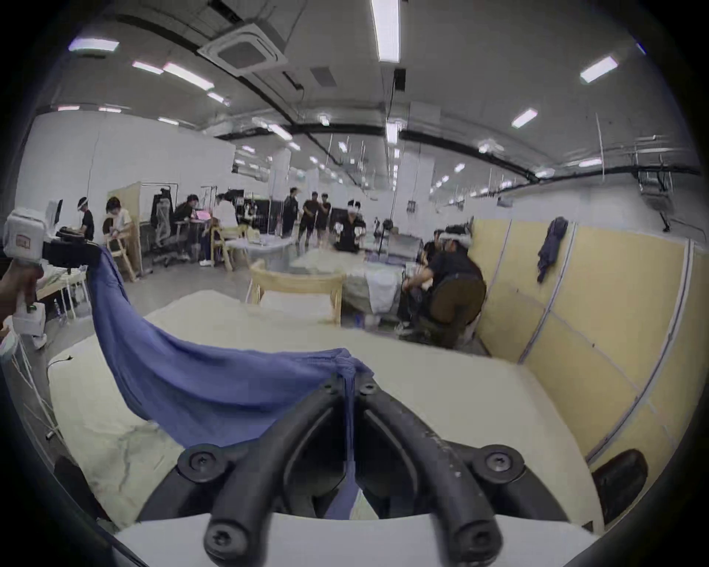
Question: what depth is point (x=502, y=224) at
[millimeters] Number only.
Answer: 1973

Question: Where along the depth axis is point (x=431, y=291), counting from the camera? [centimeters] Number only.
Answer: 138.1

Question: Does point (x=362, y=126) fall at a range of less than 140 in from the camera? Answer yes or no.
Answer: No

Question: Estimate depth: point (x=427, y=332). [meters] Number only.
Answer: 1.523

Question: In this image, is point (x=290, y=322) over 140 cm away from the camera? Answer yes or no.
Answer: No

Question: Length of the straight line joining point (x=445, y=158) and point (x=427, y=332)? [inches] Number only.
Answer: 285.8

